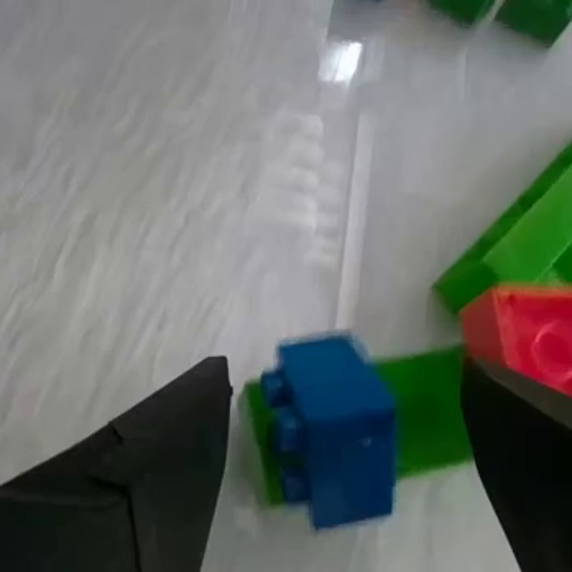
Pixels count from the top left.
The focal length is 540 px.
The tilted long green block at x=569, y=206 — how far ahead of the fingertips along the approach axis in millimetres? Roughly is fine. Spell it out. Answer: ninety-two millimetres
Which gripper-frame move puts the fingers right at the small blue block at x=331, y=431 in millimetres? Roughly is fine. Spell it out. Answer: two millimetres to the left, nine millimetres down, three millimetres back
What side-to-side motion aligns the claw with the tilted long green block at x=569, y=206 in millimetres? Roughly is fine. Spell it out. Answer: eighty-nine millimetres to the right
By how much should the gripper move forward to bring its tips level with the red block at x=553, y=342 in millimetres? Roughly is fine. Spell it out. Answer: twenty-five millimetres
